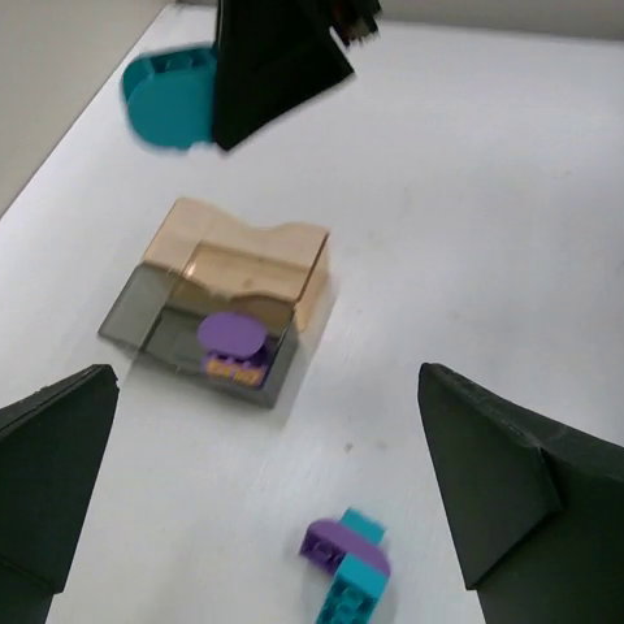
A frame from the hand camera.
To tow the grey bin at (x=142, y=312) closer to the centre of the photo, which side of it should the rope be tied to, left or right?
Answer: right
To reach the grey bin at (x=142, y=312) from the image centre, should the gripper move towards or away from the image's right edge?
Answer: away from
